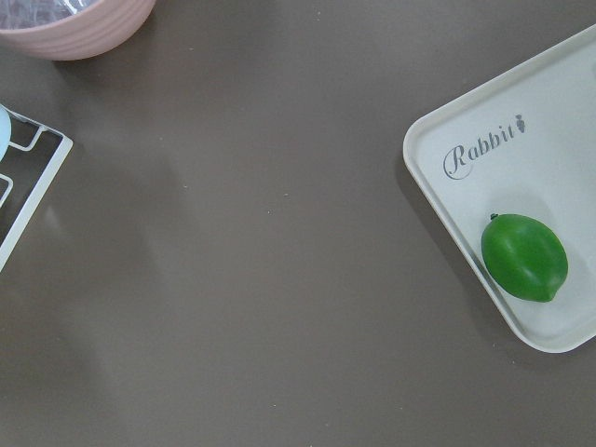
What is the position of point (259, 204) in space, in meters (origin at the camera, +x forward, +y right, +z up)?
(0.379, -0.034, 0.019)

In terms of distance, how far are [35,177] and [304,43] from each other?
0.275 metres

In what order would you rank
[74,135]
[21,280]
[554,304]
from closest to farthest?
[554,304], [21,280], [74,135]

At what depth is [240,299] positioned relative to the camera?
36.2 cm

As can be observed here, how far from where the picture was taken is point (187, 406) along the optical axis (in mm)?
346

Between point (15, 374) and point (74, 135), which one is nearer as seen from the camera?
point (15, 374)

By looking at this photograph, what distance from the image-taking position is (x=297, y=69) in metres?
0.406

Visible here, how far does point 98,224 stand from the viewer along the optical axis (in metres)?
0.381

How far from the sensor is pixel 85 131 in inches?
15.75

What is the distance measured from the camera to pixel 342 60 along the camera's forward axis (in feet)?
1.331

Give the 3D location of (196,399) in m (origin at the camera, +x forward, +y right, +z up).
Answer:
(0.347, -0.081, -0.139)

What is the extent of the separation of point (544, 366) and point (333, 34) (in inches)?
13.45

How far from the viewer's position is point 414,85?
0.398 m

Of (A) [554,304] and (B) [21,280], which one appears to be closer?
(A) [554,304]

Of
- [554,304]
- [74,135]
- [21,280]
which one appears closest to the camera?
[554,304]

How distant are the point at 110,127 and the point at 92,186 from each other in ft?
0.192

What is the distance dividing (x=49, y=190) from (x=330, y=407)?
0.308 m

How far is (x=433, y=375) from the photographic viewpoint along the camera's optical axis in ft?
1.128

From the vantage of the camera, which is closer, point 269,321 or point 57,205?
point 269,321

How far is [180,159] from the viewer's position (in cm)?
39.1

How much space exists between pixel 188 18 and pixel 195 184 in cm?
17.0

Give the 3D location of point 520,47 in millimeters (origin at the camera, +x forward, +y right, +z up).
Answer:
(402, 206, 166)

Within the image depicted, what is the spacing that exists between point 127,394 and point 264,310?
0.129 metres
